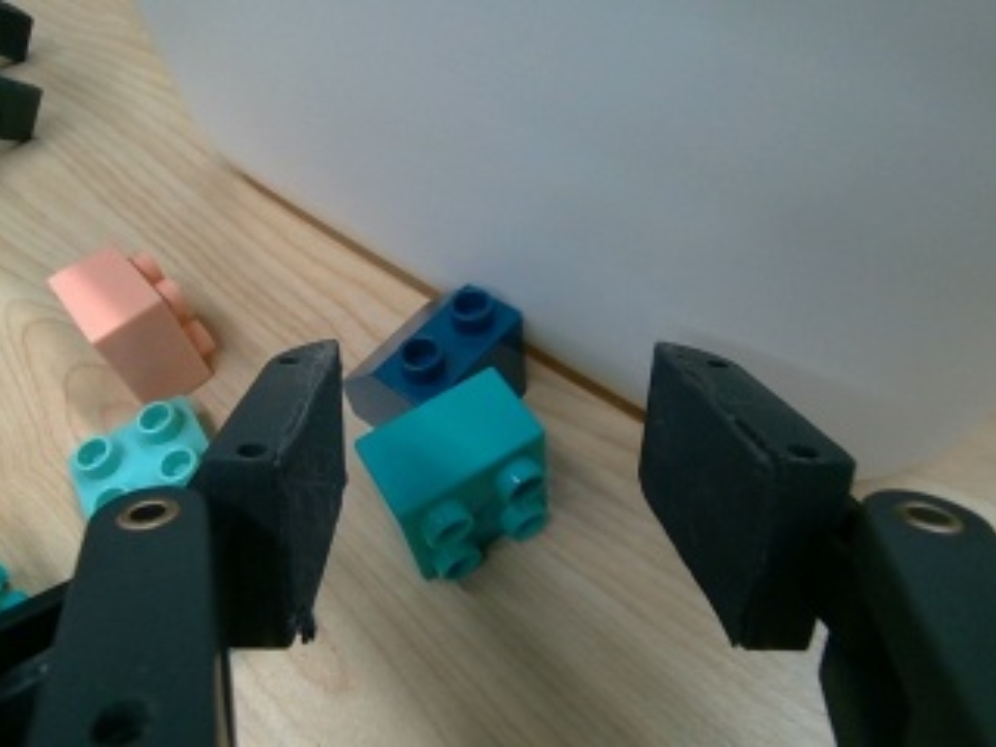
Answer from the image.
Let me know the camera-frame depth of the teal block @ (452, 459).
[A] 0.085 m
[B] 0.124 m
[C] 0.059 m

B

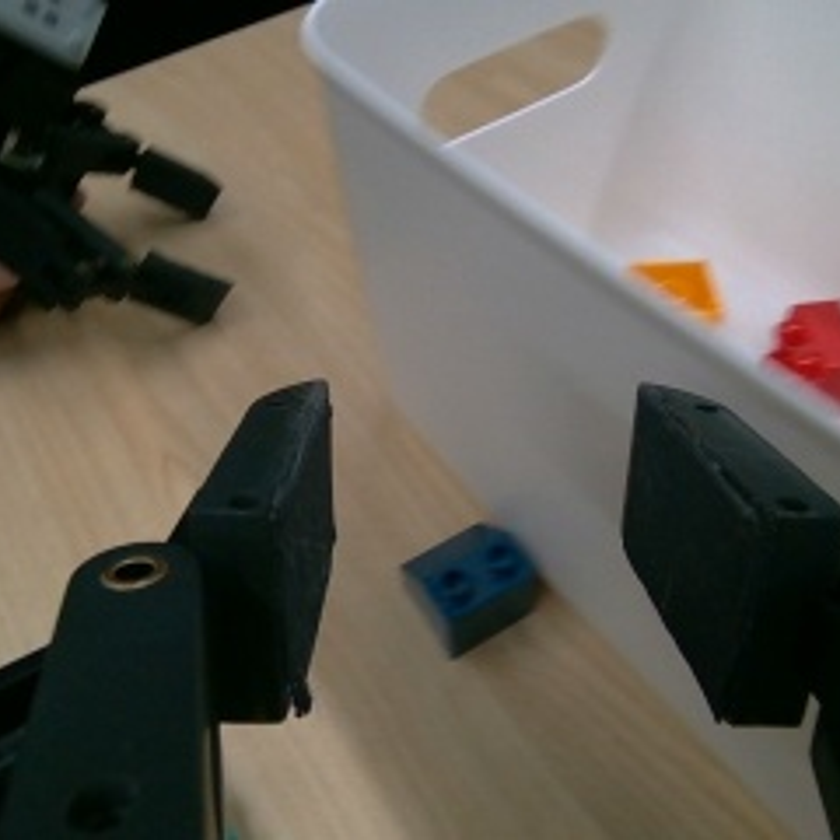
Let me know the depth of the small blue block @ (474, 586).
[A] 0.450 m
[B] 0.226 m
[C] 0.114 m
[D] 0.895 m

B

